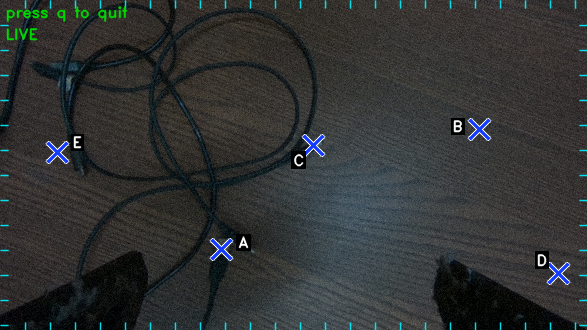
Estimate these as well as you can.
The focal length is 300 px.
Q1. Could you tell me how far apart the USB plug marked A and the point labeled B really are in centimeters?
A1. Looks like 29.3 centimetres.

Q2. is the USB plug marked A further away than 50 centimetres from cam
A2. no

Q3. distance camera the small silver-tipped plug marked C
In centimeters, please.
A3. 29.7 centimetres from the camera.

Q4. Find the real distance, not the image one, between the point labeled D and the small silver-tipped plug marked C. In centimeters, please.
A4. Approximately 28.3 centimetres.

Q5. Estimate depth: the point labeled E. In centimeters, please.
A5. About 28.2 centimetres.

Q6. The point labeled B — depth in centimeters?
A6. It's roughly 31.9 centimetres from the lens.

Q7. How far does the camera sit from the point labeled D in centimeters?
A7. 30.2 centimetres or so.

